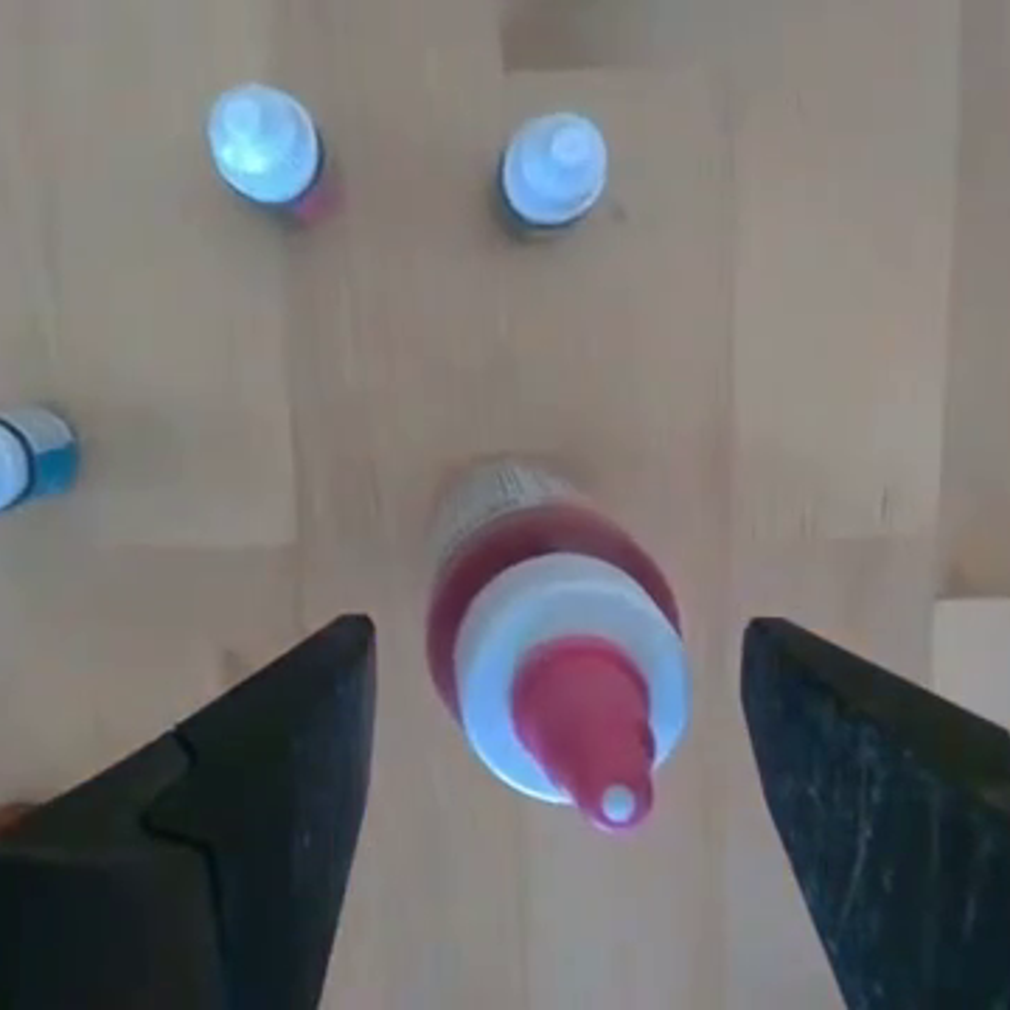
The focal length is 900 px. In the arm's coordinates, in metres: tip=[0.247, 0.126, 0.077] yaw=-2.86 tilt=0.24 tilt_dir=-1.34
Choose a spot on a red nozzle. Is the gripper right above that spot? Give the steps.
Red nozzle: at (587, 714)
Spot straight below the gripper: (553, 655)
Offset right in the image ≈ 0.002 m
Offset up in the image ≈ -0.001 m
Image right, in the arm's axes = (cos(yaw), sin(yaw)) = (cos(-2.86), sin(-2.86)) = (-0.961, -0.278)
Image up, in the arm's axes = (-sin(yaw), cos(yaw)) = (0.278, -0.961)
Move = offset right × image right + offset up × image up = 0.002 × (-0.961, -0.278) + (-0.001) × (0.278, -0.961) = (-0.002, 0.000) m
Goal = tip + move = (0.247, 0.126) + (-0.002, 0.000) = (0.245, 0.126) m
Distance to move = √((-0.002)² + 0.000²) = 0.002 m
Lined up (within 0.02 m)? 0.002 < 0.02, so yes
